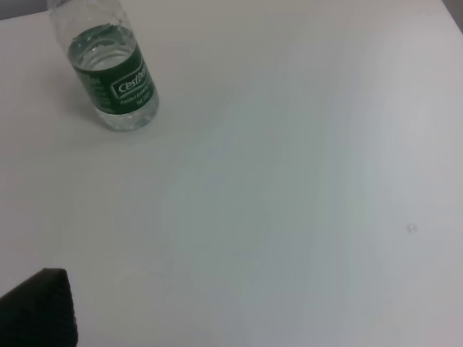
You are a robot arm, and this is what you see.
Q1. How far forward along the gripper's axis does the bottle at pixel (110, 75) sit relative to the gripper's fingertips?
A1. Approximately 324 millimetres.

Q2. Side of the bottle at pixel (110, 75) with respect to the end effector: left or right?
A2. It's left for the bottle at pixel (110, 75).

